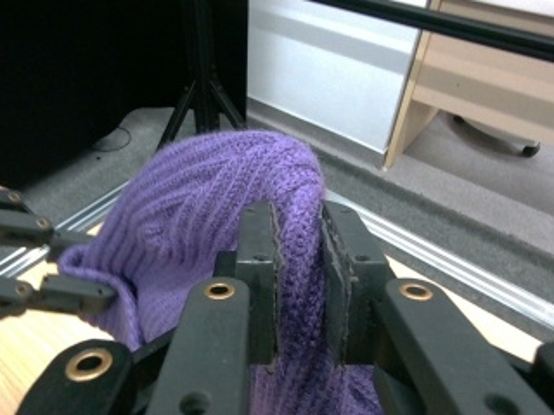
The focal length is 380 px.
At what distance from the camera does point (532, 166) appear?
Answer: About 158.3 centimetres.
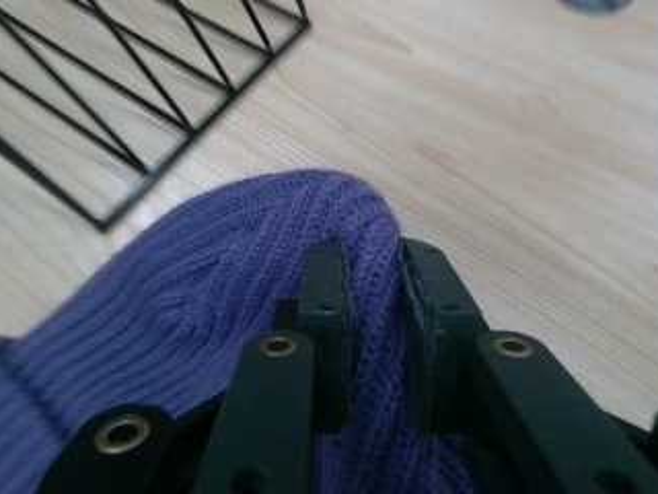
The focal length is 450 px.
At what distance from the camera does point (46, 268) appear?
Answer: About 19.9 centimetres.
